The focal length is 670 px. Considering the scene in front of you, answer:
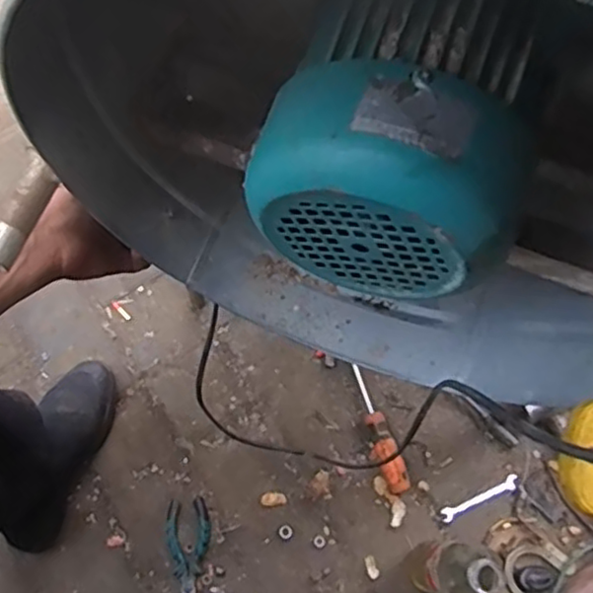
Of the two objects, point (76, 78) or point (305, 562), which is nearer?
point (76, 78)

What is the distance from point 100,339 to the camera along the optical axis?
962 mm

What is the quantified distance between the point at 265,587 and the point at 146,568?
15.9 cm

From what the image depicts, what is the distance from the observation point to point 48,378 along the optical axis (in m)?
0.939

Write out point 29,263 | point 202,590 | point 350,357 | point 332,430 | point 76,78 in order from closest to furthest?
point 76,78 < point 29,263 < point 350,357 < point 202,590 < point 332,430

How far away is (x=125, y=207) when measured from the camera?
460mm

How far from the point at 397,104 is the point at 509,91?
0.064m

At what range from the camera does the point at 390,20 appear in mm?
329

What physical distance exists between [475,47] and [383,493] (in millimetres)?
694

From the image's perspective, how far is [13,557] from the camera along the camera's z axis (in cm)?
85.2

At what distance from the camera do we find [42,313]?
0.962m

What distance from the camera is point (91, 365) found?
0.898m

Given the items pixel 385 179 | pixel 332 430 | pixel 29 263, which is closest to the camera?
pixel 385 179

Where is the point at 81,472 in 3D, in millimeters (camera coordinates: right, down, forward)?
(-299, 244, 885)

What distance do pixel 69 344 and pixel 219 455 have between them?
0.279 meters

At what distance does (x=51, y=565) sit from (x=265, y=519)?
29.5cm

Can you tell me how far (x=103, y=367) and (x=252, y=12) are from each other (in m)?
0.572

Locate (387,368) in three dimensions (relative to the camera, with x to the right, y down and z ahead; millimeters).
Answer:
(67, 56, 523)

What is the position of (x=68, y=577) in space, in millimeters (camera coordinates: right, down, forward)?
(-305, 376, 844)

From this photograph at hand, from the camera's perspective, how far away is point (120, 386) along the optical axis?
938 mm

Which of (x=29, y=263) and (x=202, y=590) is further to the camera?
(x=202, y=590)

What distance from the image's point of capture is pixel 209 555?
86.2 cm

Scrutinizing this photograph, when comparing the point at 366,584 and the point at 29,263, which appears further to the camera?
the point at 366,584
